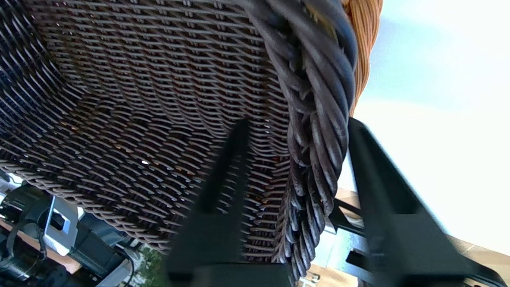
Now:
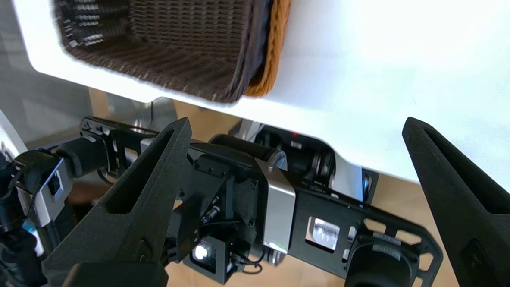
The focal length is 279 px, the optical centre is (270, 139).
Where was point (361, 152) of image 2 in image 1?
[424, 189]
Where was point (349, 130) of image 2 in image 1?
[412, 166]
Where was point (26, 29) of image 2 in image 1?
out of view
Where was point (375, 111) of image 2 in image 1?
[455, 151]
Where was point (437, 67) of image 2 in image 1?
out of view
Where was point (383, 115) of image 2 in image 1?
[466, 156]
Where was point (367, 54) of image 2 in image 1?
[461, 83]
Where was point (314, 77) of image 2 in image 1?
[367, 105]
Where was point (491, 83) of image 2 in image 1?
out of view
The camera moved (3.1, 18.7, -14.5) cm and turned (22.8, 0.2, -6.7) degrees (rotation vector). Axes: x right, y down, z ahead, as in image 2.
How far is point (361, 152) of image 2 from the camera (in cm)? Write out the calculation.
Same point in image 1: (424, 189)
Lens distortion: small
Corrected for the turn = (424, 189) rotated by (-22.8, -0.2, 6.7) degrees = (436, 342)
Parallax in y = 342 - 152 = 190 px
Pixels from centre = 342 - 139 = 203 px
Depth = (focal length · move down - pixels from centre · move ahead) / parallax = (279 · 18.7 - 203 · (-14.5)) / 190 = (5217.3 - (-2943.5)) / 190 = 8160.8 / 190 = 43.0 cm
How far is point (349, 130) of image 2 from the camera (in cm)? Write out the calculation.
Same point in image 1: (412, 166)
Lens distortion: small
Corrected for the turn = (412, 166) rotated by (-22.8, -0.2, 6.7) degrees = (419, 309)
Parallax in y = 309 - 130 = 179 px
Pixels from centre = 309 - 139 = 170 px
Depth = (focal length · move down - pixels from centre · move ahead) / parallax = (279 · 18.7 - 170 · (-14.5)) / 179 = (5217.3 - (-2465)) / 179 = 7682.3 / 179 = 42.9 cm
